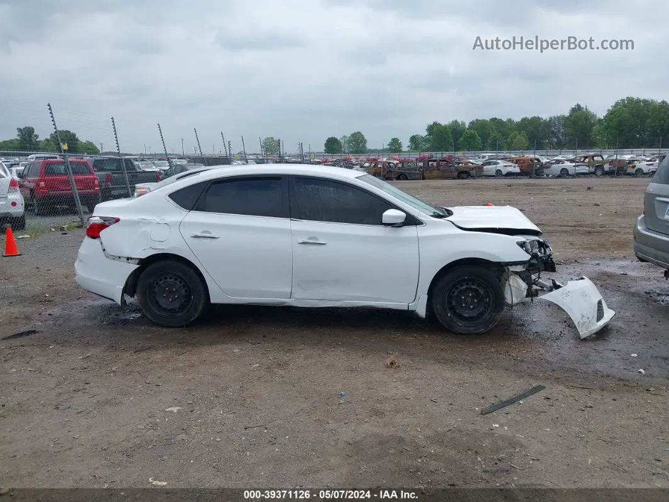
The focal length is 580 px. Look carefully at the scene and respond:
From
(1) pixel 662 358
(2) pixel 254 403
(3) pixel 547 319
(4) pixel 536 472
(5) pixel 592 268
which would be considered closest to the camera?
(4) pixel 536 472

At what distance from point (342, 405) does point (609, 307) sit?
13.0 ft

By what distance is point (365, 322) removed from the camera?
618 centimetres

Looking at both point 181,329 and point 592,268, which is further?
point 592,268

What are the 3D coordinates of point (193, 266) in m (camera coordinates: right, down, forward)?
(-1.44, 0.15, 5.91)

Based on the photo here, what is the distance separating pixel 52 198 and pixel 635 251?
14901 mm

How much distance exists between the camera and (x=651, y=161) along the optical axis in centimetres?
4122

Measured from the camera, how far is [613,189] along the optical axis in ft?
85.2

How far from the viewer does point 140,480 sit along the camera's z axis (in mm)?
3344

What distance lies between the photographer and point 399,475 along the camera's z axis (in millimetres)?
3336

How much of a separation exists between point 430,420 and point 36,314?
4944mm

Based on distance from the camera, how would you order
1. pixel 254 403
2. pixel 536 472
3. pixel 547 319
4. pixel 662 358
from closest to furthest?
pixel 536 472 < pixel 254 403 < pixel 662 358 < pixel 547 319

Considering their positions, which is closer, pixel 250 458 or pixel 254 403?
pixel 250 458

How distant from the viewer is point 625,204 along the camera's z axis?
18.2 metres

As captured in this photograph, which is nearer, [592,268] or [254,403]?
[254,403]

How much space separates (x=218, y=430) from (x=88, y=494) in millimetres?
901

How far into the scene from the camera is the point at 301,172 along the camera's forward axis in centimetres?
593

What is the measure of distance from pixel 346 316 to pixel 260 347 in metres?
1.31

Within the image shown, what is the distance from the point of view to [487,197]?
21297 mm

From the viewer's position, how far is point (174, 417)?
4.07 m

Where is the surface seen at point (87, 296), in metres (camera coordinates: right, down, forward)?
(-3.18, 0.59, 7.47)

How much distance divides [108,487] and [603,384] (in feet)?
11.9

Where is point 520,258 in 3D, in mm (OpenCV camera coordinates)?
(1758, 71, 5465)
